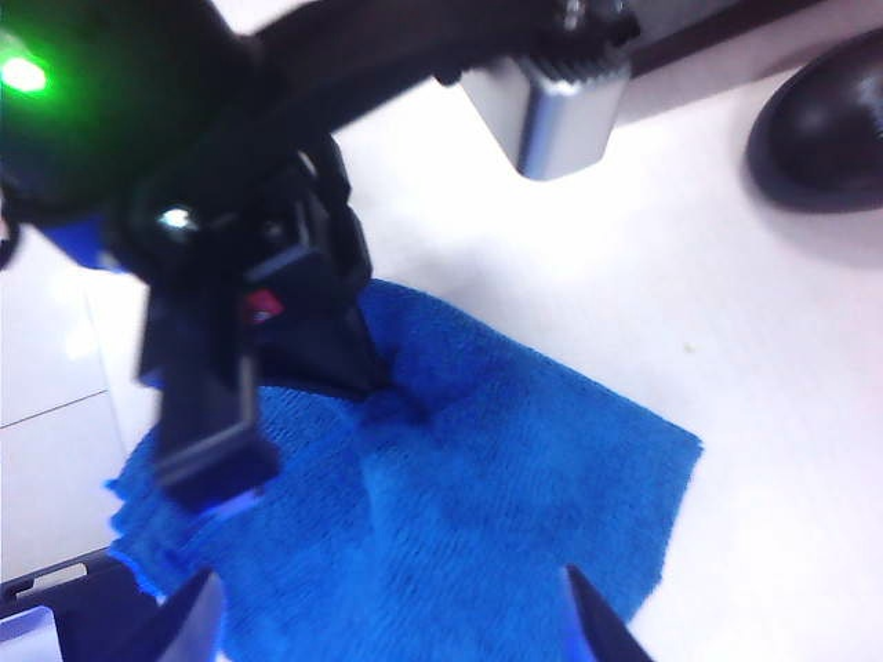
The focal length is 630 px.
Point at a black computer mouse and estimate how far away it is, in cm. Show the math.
Location: (827, 126)
Opposite edges: (814, 61), (814, 213)
Size in the image = 213 - 61 = 152 px
True size ≈ 5.2 cm
Distance = focal length * true size / size in the image = 630 * 5.2 / 152 = 21.6 cm
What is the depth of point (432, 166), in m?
0.245
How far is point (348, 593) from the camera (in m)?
0.189
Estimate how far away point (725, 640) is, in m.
0.211
